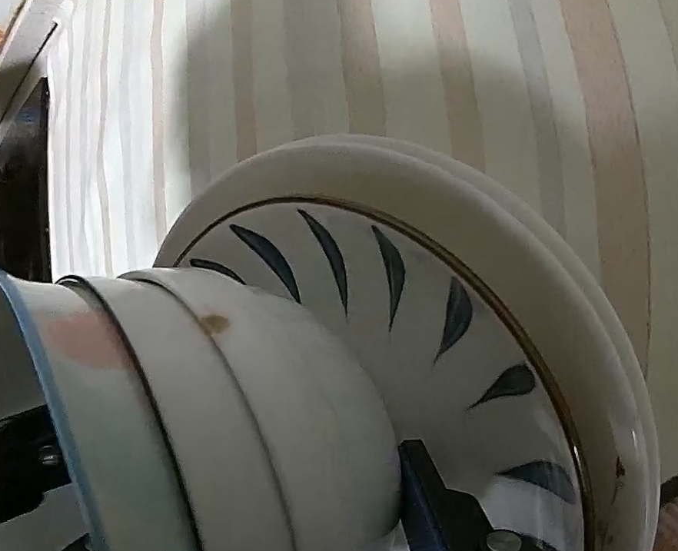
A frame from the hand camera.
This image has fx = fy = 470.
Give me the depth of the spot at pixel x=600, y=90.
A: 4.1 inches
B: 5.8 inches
A
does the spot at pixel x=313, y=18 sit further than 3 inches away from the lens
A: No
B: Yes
B
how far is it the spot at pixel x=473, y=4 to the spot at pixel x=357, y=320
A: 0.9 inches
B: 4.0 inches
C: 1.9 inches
B
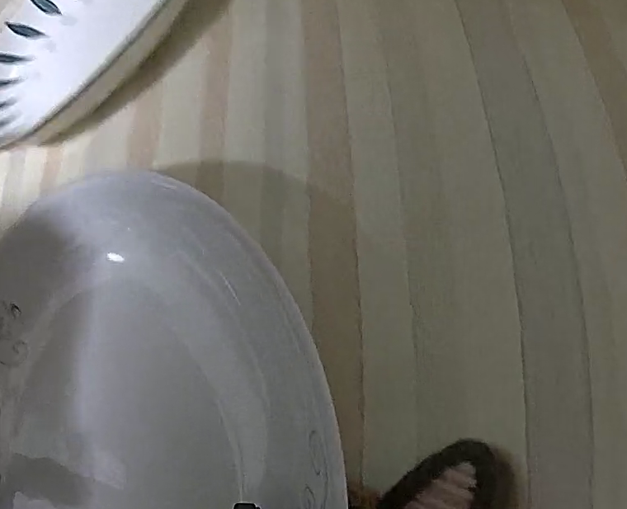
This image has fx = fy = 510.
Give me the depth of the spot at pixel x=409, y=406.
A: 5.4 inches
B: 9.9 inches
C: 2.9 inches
A
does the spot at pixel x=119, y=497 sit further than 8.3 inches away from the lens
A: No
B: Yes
A
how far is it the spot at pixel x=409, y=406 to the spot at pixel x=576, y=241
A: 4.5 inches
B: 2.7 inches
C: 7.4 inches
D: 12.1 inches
B
